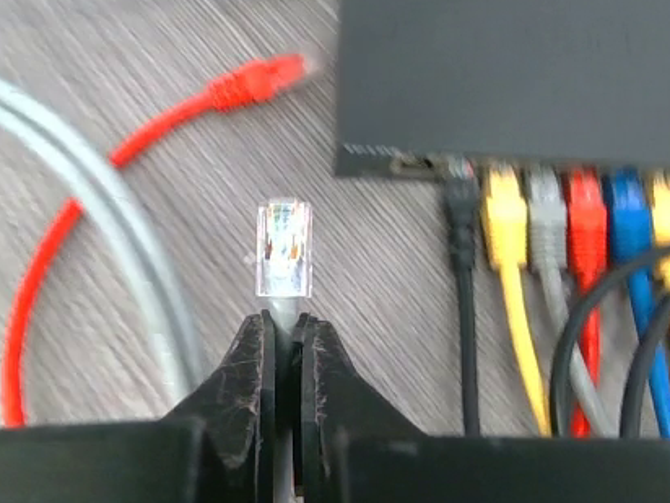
what is distance of point (x=106, y=4) to the camera Answer: 24.9 cm.
what is distance of point (x=631, y=222) to the camera Answer: 21.6 cm.
what is distance of point (x=113, y=297) to the camera Answer: 21.0 cm.
what is distance of point (x=498, y=139) to the camera Answer: 21.5 cm.
what is distance of point (x=90, y=72) to the camera Answer: 23.8 cm.
what is distance of point (x=126, y=4) to the camera Answer: 25.0 cm.
What's the distance from my viewpoint to point (x=239, y=101)? Answer: 23.2 cm.
